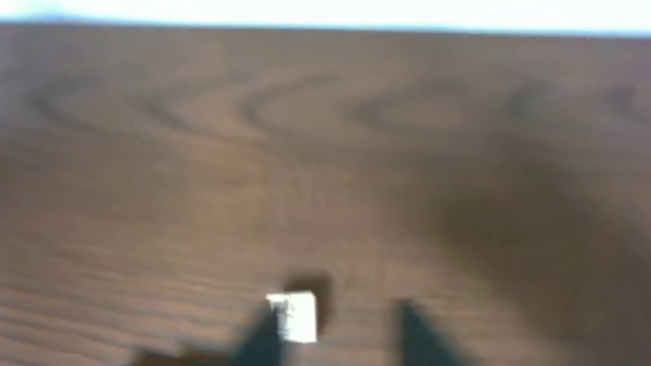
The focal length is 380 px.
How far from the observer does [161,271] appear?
0.949 feet

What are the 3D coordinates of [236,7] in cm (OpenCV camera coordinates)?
(-9.2, -18.2, 39.2)

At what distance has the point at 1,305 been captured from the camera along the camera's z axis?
0.287 m

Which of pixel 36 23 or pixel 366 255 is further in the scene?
pixel 36 23

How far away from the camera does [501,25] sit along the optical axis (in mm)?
370

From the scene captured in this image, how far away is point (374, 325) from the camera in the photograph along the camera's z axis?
0.264m

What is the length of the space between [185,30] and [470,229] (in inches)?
13.29

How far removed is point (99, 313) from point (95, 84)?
0.219m

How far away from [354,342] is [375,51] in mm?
263

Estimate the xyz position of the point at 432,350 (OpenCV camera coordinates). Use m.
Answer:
(0.020, 0.031, 0.067)

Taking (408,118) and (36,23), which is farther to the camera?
(36,23)

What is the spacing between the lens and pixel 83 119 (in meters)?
0.353

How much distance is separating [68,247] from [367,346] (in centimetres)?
24.7

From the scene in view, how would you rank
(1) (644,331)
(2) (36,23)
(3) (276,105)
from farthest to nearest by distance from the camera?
(2) (36,23) > (3) (276,105) > (1) (644,331)

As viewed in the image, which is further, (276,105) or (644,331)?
(276,105)

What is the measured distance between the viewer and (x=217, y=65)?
1.212 feet

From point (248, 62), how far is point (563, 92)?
0.295 m

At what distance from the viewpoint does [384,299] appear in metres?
0.270

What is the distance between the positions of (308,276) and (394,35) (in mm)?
248

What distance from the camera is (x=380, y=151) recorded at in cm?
32.0

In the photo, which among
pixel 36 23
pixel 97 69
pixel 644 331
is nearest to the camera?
pixel 644 331

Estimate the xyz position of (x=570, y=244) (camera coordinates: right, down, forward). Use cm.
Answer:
(18.7, 4.7, 27.7)

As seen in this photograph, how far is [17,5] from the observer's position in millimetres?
416
